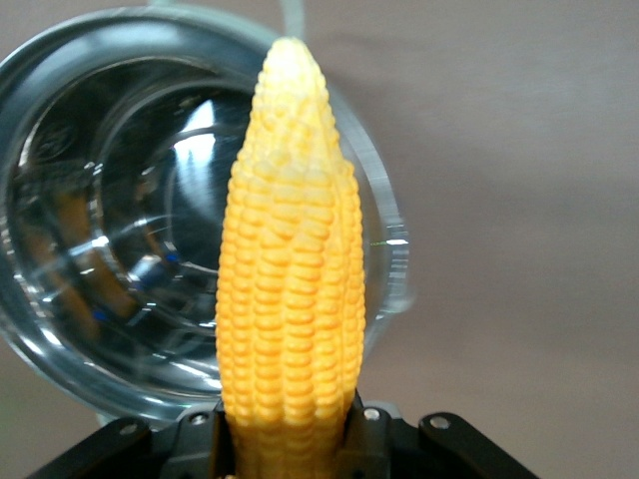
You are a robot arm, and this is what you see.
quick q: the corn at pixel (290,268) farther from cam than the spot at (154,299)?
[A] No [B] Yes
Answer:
A
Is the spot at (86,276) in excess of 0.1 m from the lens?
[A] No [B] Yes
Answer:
B
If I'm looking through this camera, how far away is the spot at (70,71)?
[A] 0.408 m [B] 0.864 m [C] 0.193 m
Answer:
C
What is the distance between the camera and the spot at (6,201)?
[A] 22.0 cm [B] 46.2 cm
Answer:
A
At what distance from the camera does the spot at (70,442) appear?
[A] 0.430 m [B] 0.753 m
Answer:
A
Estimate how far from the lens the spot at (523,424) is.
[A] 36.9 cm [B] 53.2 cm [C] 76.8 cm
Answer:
A
